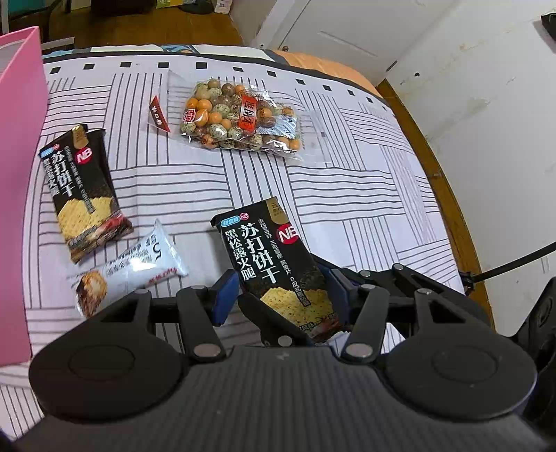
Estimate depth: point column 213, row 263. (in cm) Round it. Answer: 22
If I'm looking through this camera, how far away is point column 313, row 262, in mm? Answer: 167
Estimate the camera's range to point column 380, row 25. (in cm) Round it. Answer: 109
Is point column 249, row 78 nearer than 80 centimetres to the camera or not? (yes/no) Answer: Yes.
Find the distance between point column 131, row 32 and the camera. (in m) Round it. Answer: 0.84
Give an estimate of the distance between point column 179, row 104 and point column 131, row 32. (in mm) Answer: 1103
